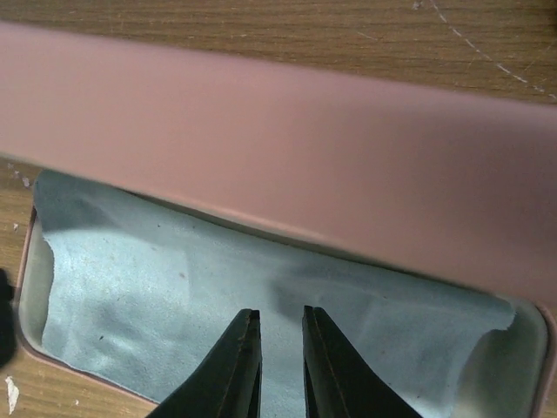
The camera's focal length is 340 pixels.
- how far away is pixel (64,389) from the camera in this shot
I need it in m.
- 0.136 meters
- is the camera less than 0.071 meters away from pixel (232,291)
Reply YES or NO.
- NO
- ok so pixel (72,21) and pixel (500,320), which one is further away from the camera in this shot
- Pixel (72,21)
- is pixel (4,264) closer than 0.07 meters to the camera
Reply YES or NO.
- NO
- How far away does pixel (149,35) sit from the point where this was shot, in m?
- 0.124 meters
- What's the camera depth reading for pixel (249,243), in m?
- 0.109 meters
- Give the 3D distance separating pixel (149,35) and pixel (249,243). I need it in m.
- 0.086 meters
